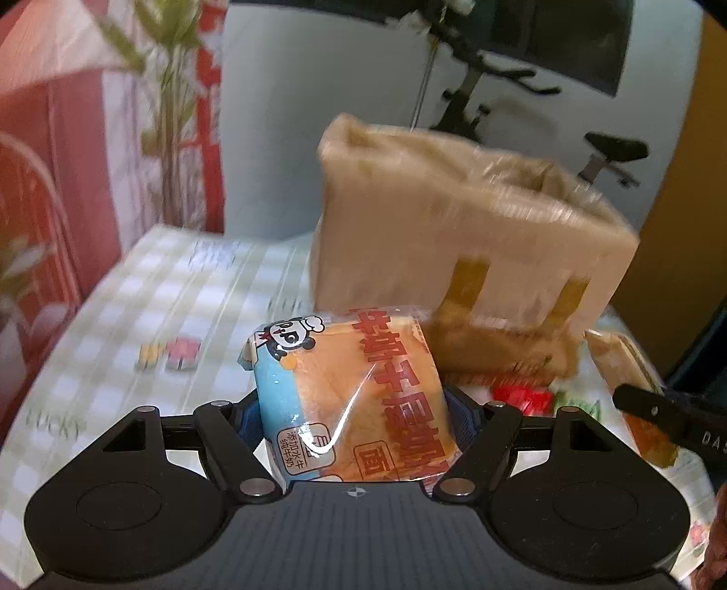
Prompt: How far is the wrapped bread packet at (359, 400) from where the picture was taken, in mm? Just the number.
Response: 119

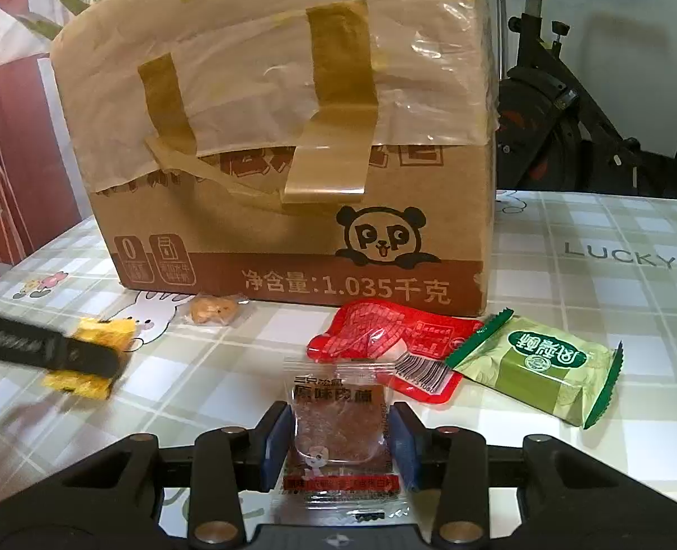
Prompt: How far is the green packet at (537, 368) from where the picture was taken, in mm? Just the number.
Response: 154

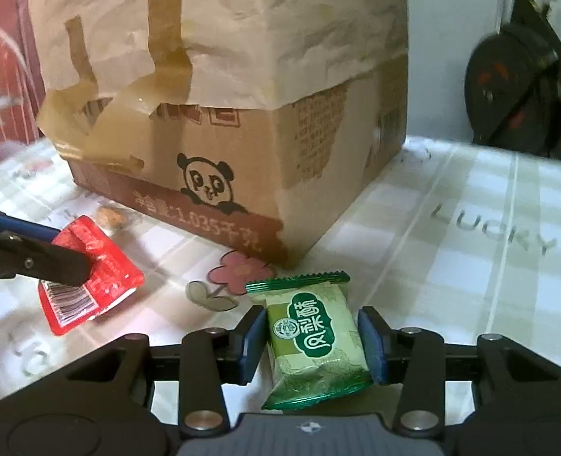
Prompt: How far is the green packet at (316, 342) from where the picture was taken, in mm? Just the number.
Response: 125

